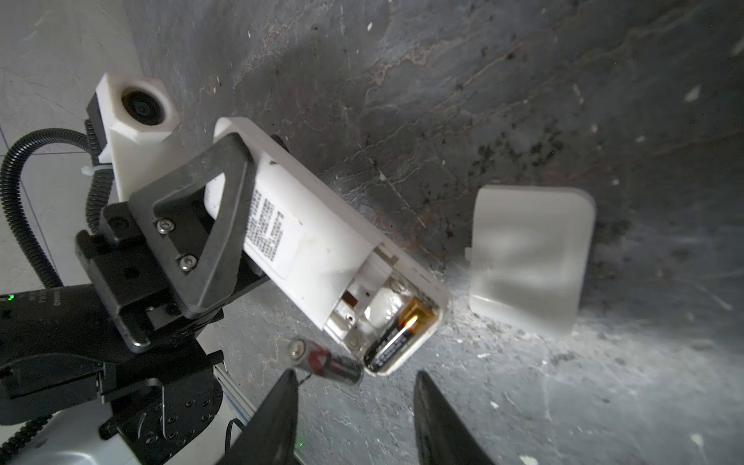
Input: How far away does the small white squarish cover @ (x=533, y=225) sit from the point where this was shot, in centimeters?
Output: 9.3 cm, roughly.
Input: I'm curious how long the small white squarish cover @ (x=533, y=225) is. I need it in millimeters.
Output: That's around 52 mm.
